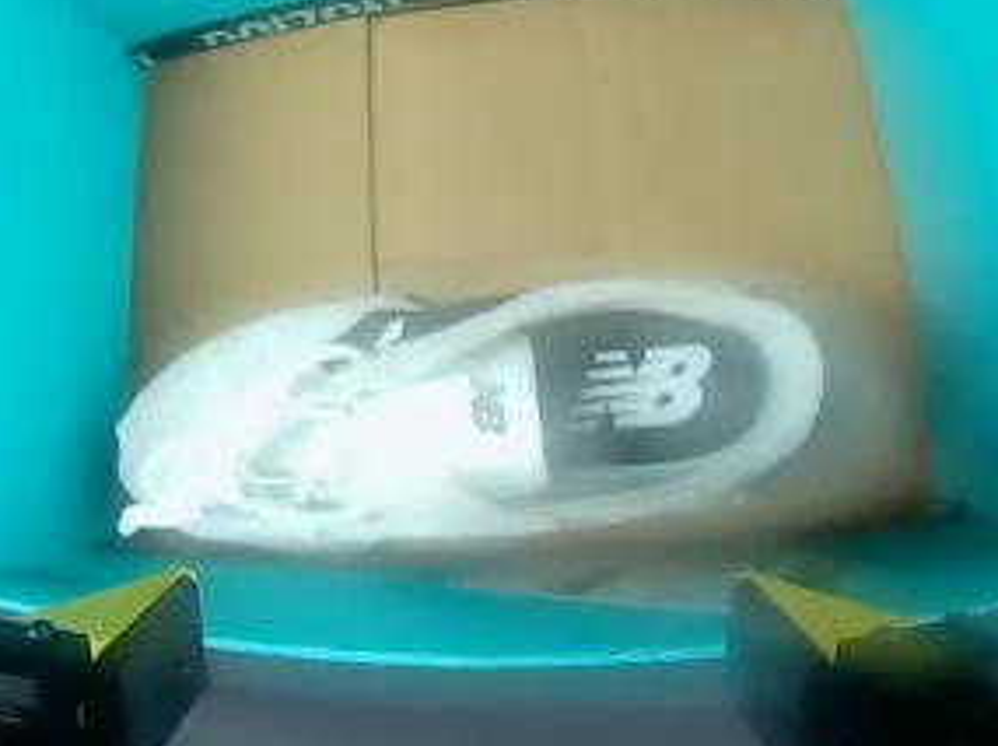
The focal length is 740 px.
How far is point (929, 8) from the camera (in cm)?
23.7
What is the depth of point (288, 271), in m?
0.35
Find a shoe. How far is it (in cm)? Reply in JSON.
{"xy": [369, 422], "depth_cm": 24.4}
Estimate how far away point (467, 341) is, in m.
0.24
